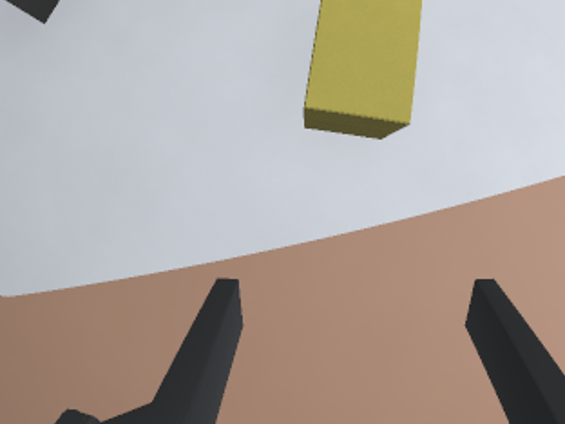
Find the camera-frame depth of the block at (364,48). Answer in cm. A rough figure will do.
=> Approx. 13 centimeters.
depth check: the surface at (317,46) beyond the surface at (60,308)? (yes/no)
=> No.
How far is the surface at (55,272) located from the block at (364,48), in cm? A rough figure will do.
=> Approx. 19 centimeters.
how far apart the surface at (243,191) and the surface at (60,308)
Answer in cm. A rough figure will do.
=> Approx. 13 centimeters.
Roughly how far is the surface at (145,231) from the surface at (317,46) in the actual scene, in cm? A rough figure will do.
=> Approx. 12 centimeters.
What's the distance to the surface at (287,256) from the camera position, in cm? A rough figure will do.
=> Approx. 19 centimeters.
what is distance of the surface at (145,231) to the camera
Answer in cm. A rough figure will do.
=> Approx. 19 centimeters.
